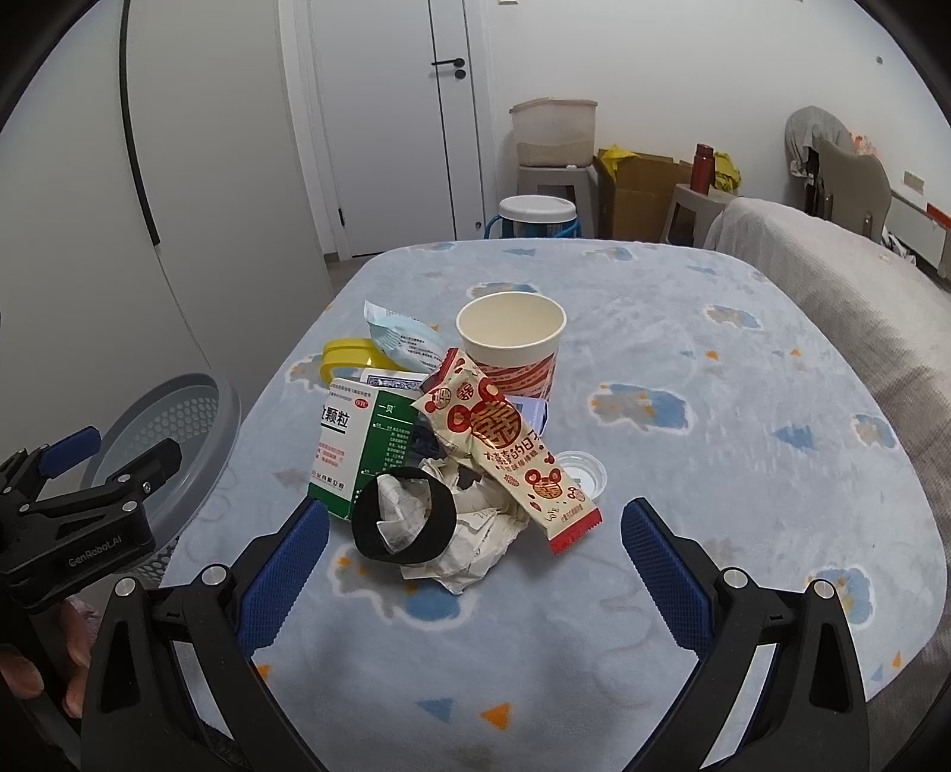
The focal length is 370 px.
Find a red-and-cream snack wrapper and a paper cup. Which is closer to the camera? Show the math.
Red-and-cream snack wrapper: at (480, 430), depth ≈ 20.4 cm
Paper cup: at (510, 333), depth ≈ 25.5 cm
Compare the depths: 20.4 < 25.5
Closer: red-and-cream snack wrapper
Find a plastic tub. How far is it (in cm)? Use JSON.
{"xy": [553, 129], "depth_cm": 113.5}
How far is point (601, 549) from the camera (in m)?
0.190
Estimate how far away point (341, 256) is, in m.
1.899
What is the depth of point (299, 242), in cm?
81.9
